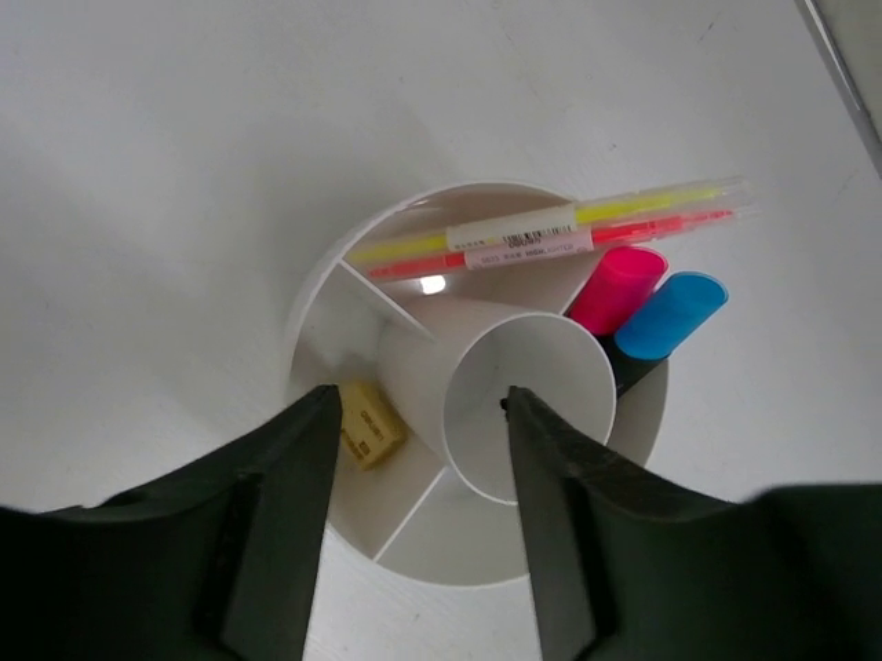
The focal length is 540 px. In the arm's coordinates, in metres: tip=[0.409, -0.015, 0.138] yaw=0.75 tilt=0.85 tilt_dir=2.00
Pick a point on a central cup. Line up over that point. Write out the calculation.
Central cup: at (445, 384)
Where the gripper would land: (359, 356)
Error right in the picture ≈ 0.008 m
Error up in the picture ≈ 0.002 m
Picture right, in the arm's axes = (cos(yaw), sin(yaw)) = (cos(0.75), sin(0.75)) = (0.732, 0.682)
Picture up, in the arm's axes = (-sin(yaw), cos(yaw)) = (-0.682, 0.732)
Move = error right × picture right + error up × picture up = 0.008 × (0.732, 0.682) + 0.002 × (-0.682, 0.732) = (0.004, 0.007) m
Target = tip + move = (0.409, -0.015) + (0.004, 0.007) = (0.413, -0.008) m
Length of the move = √(0.004² + 0.007²) = 0.008 m
Lined up before moving (within 0.02 m)? 0.008 < 0.02, so yes
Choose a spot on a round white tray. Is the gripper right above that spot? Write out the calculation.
Round white tray: at (405, 512)
Where the gripper would land: (359, 356)
Error right in the picture ≈ 0.004 m
Error up in the picture ≈ -0.047 m
Picture right, in the arm's axes = (cos(yaw), sin(yaw)) = (cos(0.75), sin(0.75)) = (0.732, 0.682)
Picture up, in the arm's axes = (-sin(yaw), cos(yaw)) = (-0.682, 0.732)
Move = error right × picture right + error up × picture up = 0.004 × (0.732, 0.682) + (-0.047) × (-0.682, 0.732) = (0.035, -0.032) m
Target = tip + move = (0.409, -0.015) + (0.035, -0.032) = (0.444, -0.047) m
Length of the move = √(0.035² + (-0.032)²) = 0.047 m
Lined up (within 0.02 m)? 0.047 ≥ 0.02, so no
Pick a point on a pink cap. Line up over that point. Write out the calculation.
Pink cap: at (629, 271)
Where the gripper would land: (359, 356)
Error right in the picture ≈ 0.079 m
Error up in the picture ≈ 0.035 m
Picture right, in the arm's axes = (cos(yaw), sin(yaw)) = (cos(0.75), sin(0.75)) = (0.732, 0.682)
Picture up, in the arm's axes = (-sin(yaw), cos(yaw)) = (-0.682, 0.732)
Move = error right × picture right + error up × picture up = 0.079 × (0.732, 0.682) + 0.035 × (-0.682, 0.732) = (0.034, 0.079) m
Target = tip + move = (0.409, -0.015) + (0.034, 0.079) = (0.443, 0.064) m
Length of the move = √(0.034² + 0.079²) = 0.086 m
Lined up before moving (within 0.02 m)? 0.086 ≥ 0.02, so no
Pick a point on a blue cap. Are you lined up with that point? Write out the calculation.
Blue cap: at (686, 299)
Where the gripper would land: (359, 356)
Error right in the picture ≈ 0.092 m
Error up in the picture ≈ 0.026 m
Picture right, in the arm's axes = (cos(yaw), sin(yaw)) = (cos(0.75), sin(0.75)) = (0.732, 0.682)
Picture up, in the arm's axes = (-sin(yaw), cos(yaw)) = (-0.682, 0.732)
Move = error right × picture right + error up × picture up = 0.092 × (0.732, 0.682) + 0.026 × (-0.682, 0.732) = (0.050, 0.082) m
Target = tip + move = (0.409, -0.015) + (0.050, 0.082) = (0.459, 0.067) m
Length of the move = √(0.050² + 0.082²) = 0.096 m
Lined up (within 0.02 m)? 0.096 ≥ 0.02, so no
